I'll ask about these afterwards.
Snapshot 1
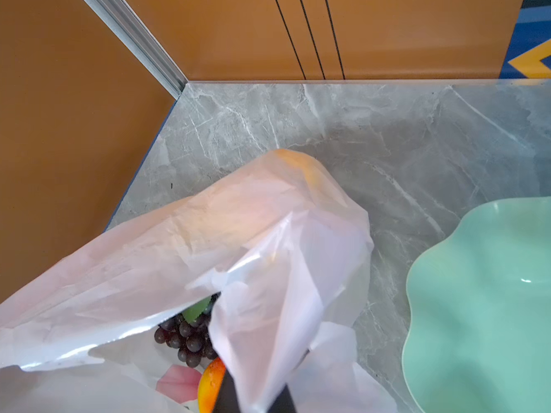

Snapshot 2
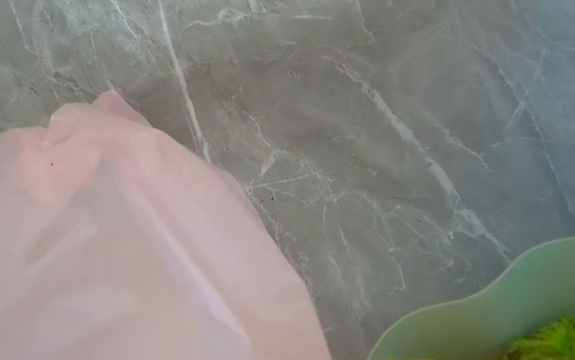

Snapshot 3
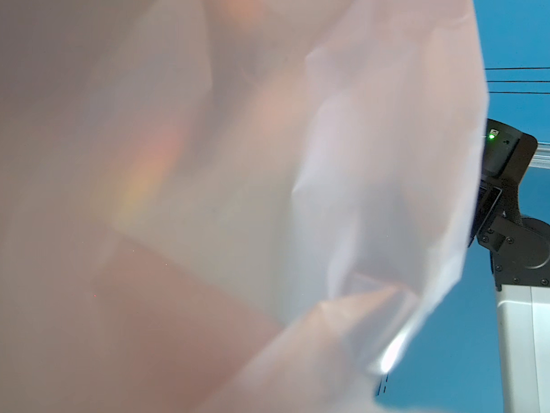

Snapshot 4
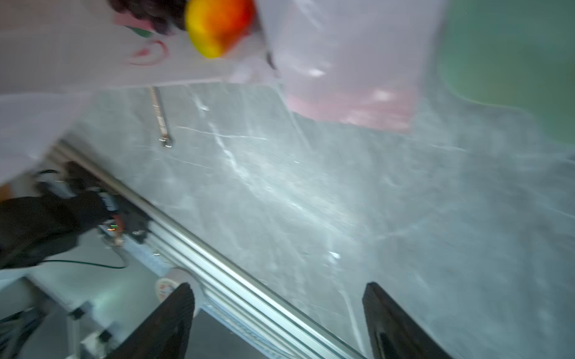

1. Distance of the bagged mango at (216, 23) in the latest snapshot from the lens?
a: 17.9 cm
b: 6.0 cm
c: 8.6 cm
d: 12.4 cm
a
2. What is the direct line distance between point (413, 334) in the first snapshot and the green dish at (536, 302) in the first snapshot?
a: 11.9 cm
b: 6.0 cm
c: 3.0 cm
a
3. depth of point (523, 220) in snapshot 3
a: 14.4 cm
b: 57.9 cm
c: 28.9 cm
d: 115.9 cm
c
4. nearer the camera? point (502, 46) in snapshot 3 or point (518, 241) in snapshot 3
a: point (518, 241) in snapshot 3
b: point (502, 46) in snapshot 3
a
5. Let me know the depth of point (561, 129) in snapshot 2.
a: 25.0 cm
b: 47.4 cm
a
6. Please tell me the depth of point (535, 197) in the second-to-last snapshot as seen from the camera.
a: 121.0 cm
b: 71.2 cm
b
